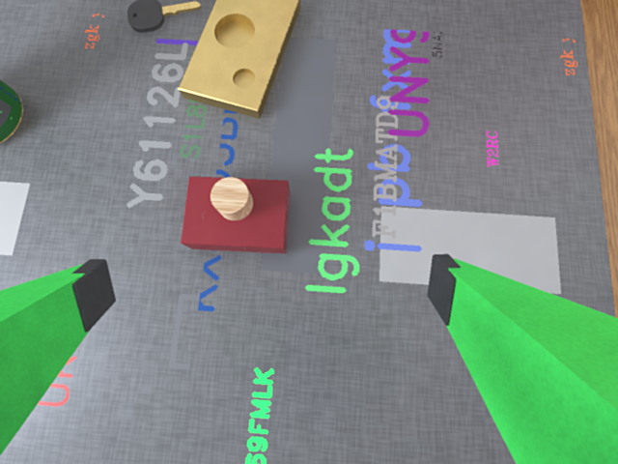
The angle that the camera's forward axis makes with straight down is 12°.
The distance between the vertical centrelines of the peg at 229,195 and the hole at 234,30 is 13.8 cm.
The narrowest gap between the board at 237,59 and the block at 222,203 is 5.5 cm.
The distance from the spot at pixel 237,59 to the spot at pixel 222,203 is 12.1 cm.
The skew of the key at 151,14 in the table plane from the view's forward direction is 82°.
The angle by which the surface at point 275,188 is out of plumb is 90°.
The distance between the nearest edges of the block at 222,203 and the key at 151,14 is 13.7 cm.
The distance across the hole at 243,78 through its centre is 1.6 cm.
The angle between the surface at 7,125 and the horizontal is 90°.
